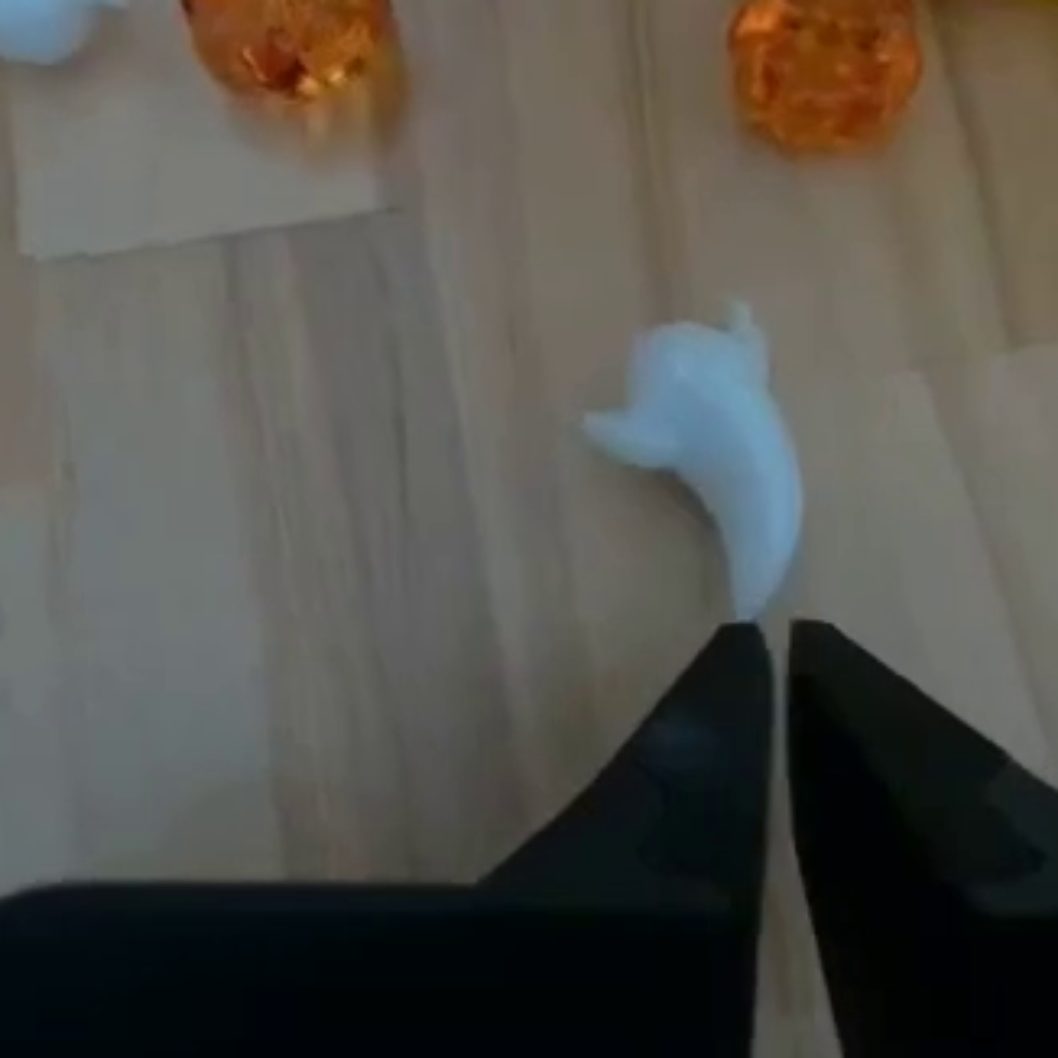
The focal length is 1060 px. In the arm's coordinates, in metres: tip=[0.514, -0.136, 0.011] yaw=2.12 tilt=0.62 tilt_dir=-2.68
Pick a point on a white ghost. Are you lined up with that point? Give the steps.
White ghost: pixel (712, 452)
Where the gripper would land if it went straight down: (764, 668)
Error right in the image ~ -0.006 m
Error up in the image ~ 0.023 m
Image right, in the arm's axes = (cos(yaw), sin(yaw)) = (cos(2.12), sin(2.12)) = (-0.522, 0.853)
Image up, in the arm's axes = (-sin(yaw), cos(yaw)) = (-0.853, -0.522)
Move = error right * image right + error up * image up = -0.006 * (-0.522, 0.853) + 0.023 * (-0.853, -0.522) = (-0.016, -0.017) m
Goal = tip + move = (0.514, -0.136) + (-0.016, -0.017) = (0.498, -0.153) m
Length of the move = sqrt((-0.016)**2 + (-0.017)**2) = 0.023 m
Lined up (within 0.02 m)? 0.023 >= 0.02, so no
